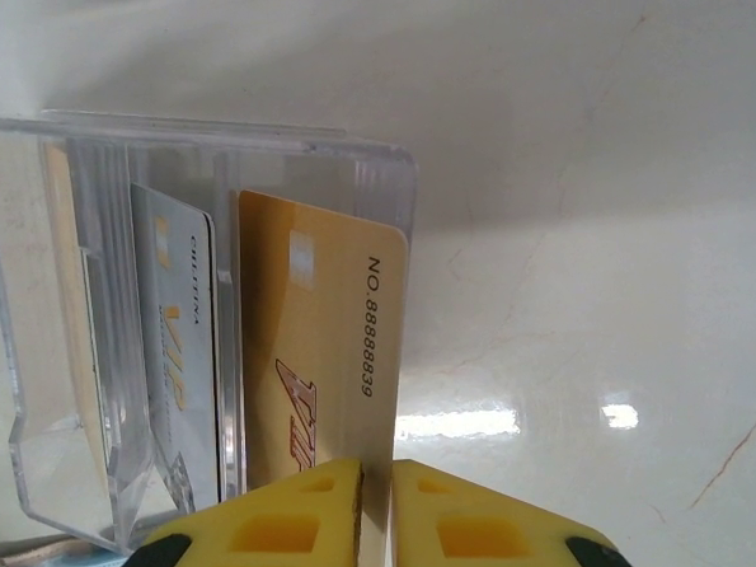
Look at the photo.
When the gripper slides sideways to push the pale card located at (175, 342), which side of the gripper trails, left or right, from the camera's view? Right
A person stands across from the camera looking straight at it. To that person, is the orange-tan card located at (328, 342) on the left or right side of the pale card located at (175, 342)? Left
